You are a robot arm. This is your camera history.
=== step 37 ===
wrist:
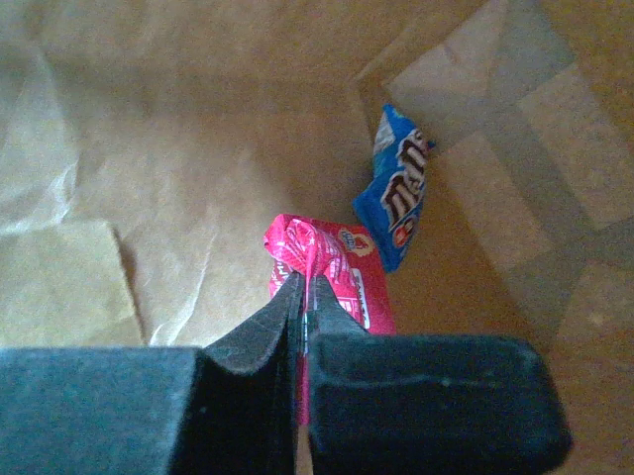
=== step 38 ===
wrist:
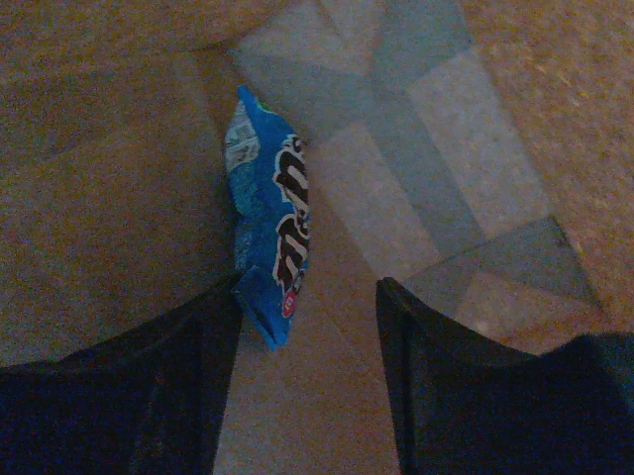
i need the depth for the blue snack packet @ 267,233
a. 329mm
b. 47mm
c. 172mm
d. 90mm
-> c
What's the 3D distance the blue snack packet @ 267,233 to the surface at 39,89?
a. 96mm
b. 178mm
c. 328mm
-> a
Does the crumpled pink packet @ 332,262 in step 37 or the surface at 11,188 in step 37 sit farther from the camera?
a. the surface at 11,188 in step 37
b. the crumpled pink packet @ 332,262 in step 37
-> a
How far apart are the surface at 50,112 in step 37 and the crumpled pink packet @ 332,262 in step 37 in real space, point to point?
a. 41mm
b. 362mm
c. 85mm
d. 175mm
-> d
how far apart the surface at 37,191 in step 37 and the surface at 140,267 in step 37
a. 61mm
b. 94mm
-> a
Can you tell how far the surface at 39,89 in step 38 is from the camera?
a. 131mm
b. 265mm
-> a
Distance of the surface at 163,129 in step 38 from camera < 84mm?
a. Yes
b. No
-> b
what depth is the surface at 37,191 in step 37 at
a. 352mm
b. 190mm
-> b
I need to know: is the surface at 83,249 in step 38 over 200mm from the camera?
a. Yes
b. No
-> b
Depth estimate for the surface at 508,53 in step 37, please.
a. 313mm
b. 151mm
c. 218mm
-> a
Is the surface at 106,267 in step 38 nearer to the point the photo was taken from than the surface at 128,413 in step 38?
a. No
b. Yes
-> a
